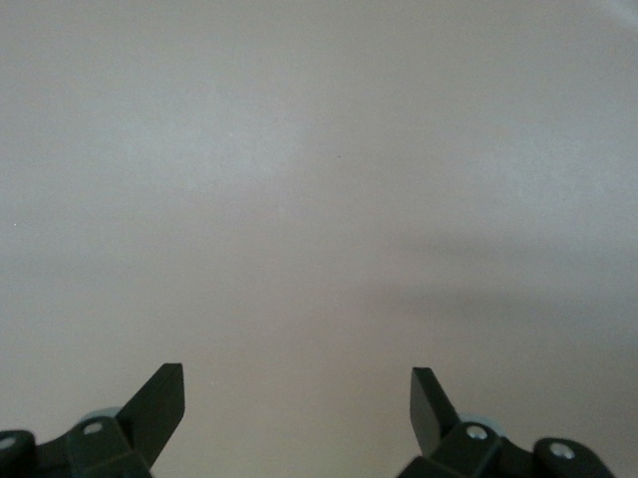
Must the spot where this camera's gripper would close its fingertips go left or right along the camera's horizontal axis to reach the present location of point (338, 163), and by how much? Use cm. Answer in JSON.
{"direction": "right", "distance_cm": 3.5}

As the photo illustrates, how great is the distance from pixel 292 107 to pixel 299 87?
3.1 cm

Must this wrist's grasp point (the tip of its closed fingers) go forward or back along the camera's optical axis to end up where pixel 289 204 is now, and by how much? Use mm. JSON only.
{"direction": "forward", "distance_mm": 433}

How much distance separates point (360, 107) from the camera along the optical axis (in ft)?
1.879

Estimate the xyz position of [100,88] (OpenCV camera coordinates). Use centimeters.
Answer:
(-34.0, -23.8, 58.7)

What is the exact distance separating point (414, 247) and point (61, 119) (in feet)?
1.914

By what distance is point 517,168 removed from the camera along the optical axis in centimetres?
57.4

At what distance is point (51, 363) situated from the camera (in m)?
0.652

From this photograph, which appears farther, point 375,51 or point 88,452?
point 375,51

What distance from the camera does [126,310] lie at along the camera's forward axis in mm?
634

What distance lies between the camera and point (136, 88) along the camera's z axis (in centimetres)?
58.4

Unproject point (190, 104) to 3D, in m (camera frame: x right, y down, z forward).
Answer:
(-0.199, -0.212, 0.584)

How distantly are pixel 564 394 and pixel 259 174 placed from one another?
1.966ft

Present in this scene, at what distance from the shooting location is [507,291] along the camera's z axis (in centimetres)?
59.9

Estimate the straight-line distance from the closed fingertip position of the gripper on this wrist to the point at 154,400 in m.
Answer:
0.061

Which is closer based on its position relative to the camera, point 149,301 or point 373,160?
point 373,160

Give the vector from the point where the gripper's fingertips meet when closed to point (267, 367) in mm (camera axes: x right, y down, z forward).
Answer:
(-79, 143, 471)

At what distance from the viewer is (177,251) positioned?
0.616 meters

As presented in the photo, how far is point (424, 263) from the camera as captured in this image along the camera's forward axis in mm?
599

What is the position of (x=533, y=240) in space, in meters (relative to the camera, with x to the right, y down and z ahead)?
(0.324, -0.004, 0.587)

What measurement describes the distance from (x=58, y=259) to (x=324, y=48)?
54.0 cm

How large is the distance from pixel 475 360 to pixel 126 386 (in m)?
0.582

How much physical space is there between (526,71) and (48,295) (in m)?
0.827

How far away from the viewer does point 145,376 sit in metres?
0.649

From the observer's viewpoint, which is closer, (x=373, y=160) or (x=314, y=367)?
(x=373, y=160)
